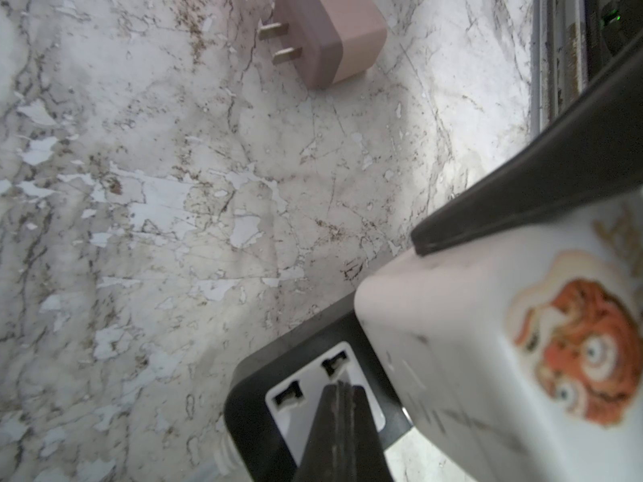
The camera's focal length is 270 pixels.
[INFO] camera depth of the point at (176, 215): 0.11 metres
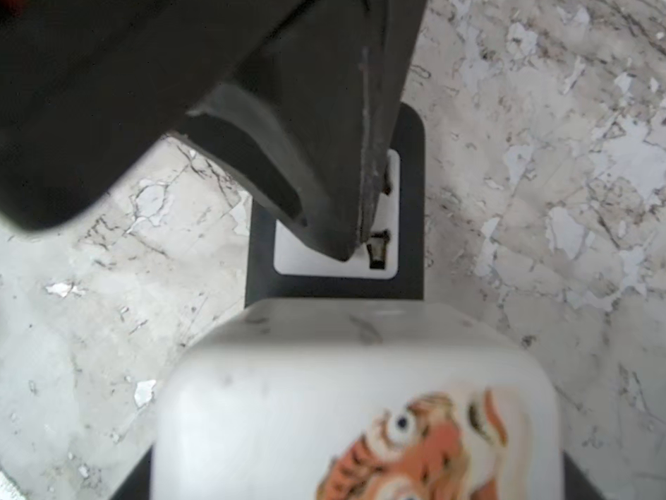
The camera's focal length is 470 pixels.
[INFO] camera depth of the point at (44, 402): 0.16 metres
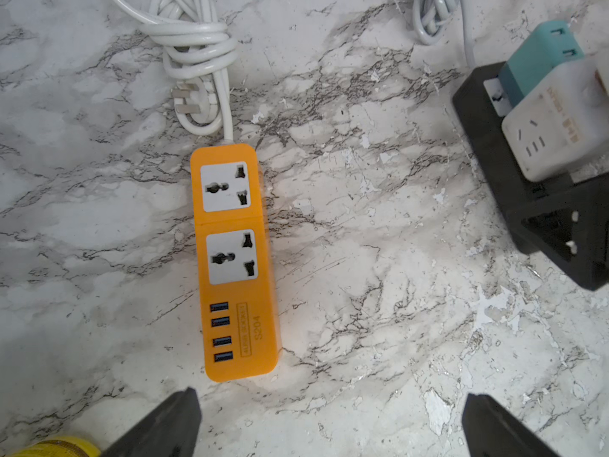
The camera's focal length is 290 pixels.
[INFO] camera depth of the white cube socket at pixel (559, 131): 0.17 metres
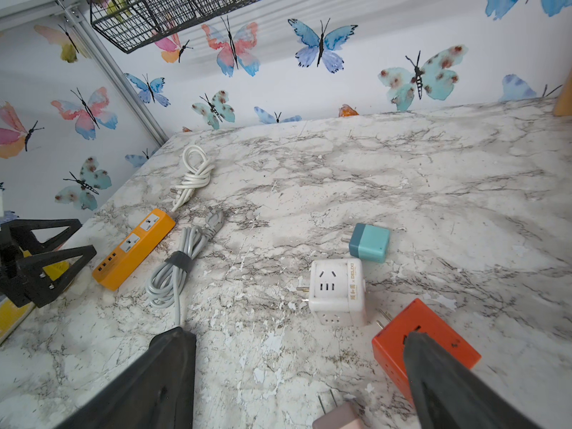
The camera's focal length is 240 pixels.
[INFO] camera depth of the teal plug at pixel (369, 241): 0.32 metres
